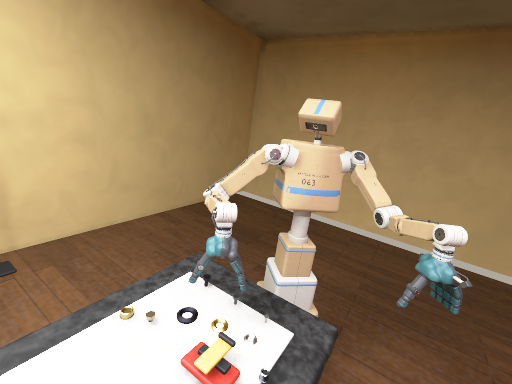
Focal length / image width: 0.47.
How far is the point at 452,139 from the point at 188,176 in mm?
3881

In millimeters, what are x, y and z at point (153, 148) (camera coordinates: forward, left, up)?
(3426, 1401, 595)

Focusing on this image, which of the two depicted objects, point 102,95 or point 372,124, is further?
point 372,124

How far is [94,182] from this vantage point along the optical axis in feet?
9.523

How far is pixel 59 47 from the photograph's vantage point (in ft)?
7.652

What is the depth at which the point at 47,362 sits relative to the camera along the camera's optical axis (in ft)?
2.515

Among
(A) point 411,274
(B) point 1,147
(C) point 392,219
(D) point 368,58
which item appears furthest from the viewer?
(D) point 368,58

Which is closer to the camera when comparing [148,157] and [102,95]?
[102,95]

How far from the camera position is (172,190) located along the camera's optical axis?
12.772 feet

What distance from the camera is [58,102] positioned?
7.982ft

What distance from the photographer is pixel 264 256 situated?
9.767ft

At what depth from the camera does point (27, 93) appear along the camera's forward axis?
2.233 m

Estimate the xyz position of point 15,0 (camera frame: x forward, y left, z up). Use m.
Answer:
(2.030, 1.948, 1.551)

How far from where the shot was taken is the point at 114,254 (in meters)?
2.606

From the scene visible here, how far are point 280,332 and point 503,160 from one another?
388.0 centimetres

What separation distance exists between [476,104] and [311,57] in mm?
2470

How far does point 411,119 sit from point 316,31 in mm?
2006

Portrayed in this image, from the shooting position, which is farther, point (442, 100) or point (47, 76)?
point (442, 100)

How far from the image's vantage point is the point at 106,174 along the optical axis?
9.817ft

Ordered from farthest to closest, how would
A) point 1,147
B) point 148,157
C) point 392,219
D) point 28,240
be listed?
1. point 148,157
2. point 28,240
3. point 1,147
4. point 392,219

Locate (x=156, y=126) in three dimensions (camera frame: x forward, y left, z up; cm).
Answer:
(337.6, 134.1, 88.3)

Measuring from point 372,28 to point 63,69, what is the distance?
387.2cm

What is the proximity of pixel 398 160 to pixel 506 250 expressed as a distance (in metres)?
1.767
